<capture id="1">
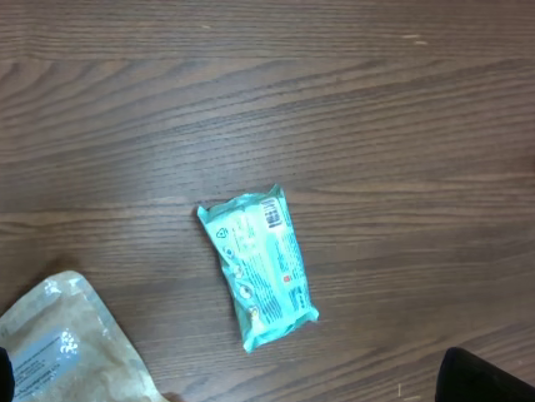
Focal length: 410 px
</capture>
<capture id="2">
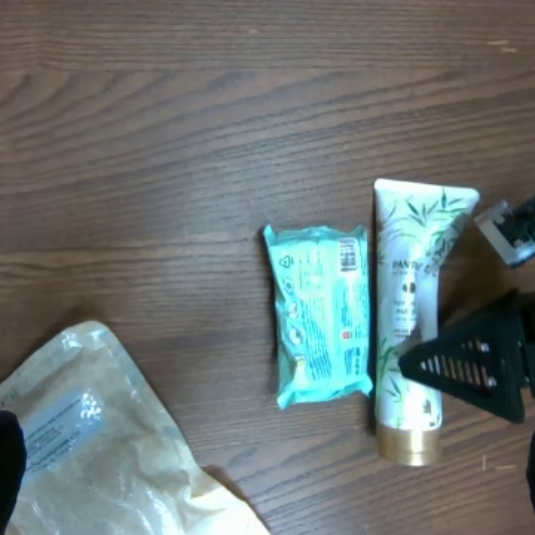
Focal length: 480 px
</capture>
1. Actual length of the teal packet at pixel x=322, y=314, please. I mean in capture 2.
Roughly 0.127 metres
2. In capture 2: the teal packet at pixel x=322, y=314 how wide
Roughly 0.070 metres
